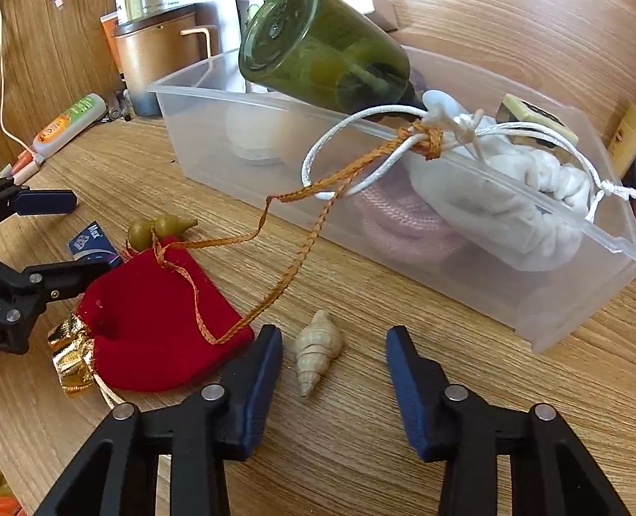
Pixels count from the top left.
Question: Tell me the distance between the seashell at <317, 349> and the surface at <570, 323>.
a. 0.110 m
b. 0.064 m
c. 0.038 m
Answer: a

Question: Which object lies further away from the lens, the seashell at <317, 349> or the tilted green jar at <327, 54>?
a. the seashell
b. the tilted green jar
Answer: a

Question: Is the surface at <459, 90> nearer than 0.11 m to the camera or not?
a. Yes
b. No
Answer: b

Question: If I'm looking through this camera, how far away is the surface at <266, 3>?
a. 0.020 m
b. 0.010 m
c. 0.080 m
d. 0.039 m
Answer: c

Question: For the surface at <275, 255> and the surface at <395, 442>, whose distance to the camera is larger?
a. the surface at <275, 255>
b. the surface at <395, 442>
Answer: a

Question: Roughly how far is the tilted green jar at <327, 54> from the surface at <459, 90> in the actual scene?
a. 0.095 m
b. 0.171 m
Answer: b

Question: Distance between the surface at <275, 255> and the surface at <395, 442> please
a. 0.106 m
b. 0.166 m
Answer: a

Question: Give the depth of the surface at <413, 166> relative to the camera.
a. 0.156 m
b. 0.098 m
c. 0.039 m
d. 0.062 m
Answer: b

